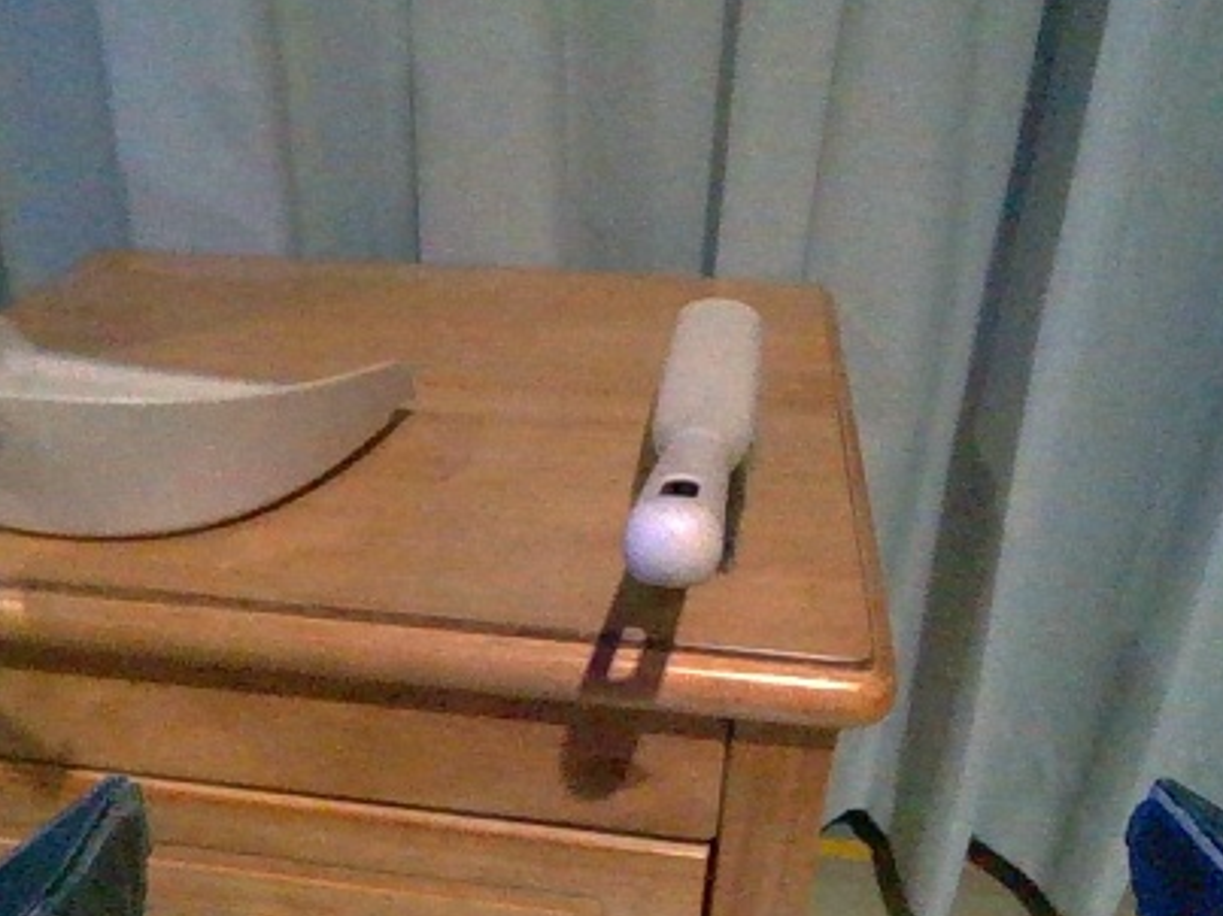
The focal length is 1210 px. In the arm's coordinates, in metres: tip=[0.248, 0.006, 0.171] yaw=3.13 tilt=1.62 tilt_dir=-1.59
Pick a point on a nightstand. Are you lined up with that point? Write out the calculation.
Nightstand: at (471, 541)
Spot straight below the gripper: below the picture
Gap right in the picture ~ -0.035 m
Gap up in the picture ~ 0.331 m
Picture right, in the arm's axes = (cos(yaw), sin(yaw)) = (cos(3.13), sin(3.13)) = (-1.000, 0.012)
Picture up, in the arm's axes = (-sin(yaw), cos(yaw)) = (-0.012, -1.000)
Move = gap right * picture right + gap up * picture up = -0.035 * (-1.000, 0.012) + 0.331 * (-0.012, -1.000) = (0.031, -0.331) m
New position = tip + move = (0.248, 0.006) + (0.031, -0.331) = (0.279, -0.325) m
Length of the move = sqrt(0.031**2 + (-0.331)**2) = 0.332 m
Lined up (within 0.02 m)? 0.332 >= 0.02, so no
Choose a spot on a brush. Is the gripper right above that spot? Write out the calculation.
Brush: at (699, 435)
Spot straight below the gripper: below the picture
Gap right in the picture ~ 0.046 m
Gap up in the picture ~ 0.307 m
Picture right, in the arm's axes = (cos(yaw), sin(yaw)) = (cos(3.13), sin(3.13)) = (-1.000, 0.012)
Picture up, in the arm's axes = (-sin(yaw), cos(yaw)) = (-0.012, -1.000)
Move = gap right * picture right + gap up * picture up = 0.046 * (-1.000, 0.012) + 0.307 * (-0.012, -1.000) = (-0.050, -0.306) m
New position = tip + move = (0.248, 0.006) + (-0.050, -0.306) = (0.198, -0.300) m
Length of the move = sqrt((-0.050)**2 + (-0.306)**2) = 0.310 m
Lined up (within 0.02 m)? 0.310 >= 0.02, so no
